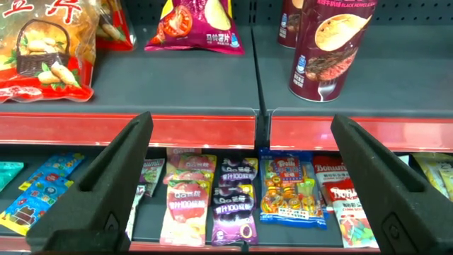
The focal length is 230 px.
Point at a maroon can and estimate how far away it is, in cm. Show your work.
Pixel: (335, 20)
Endpoints: (297, 42), (356, 52)
Apparent size = √((356 - 297)² + (52 - 42)²) = 60 px
Actual size ≈ 6.3 cm
Distance from the camera = focal length × actual size / apparent size = 230 × 6.3 / 60 = 24.1 cm
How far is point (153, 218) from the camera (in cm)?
56.2
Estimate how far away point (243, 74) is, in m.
0.316
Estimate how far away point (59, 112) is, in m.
0.243
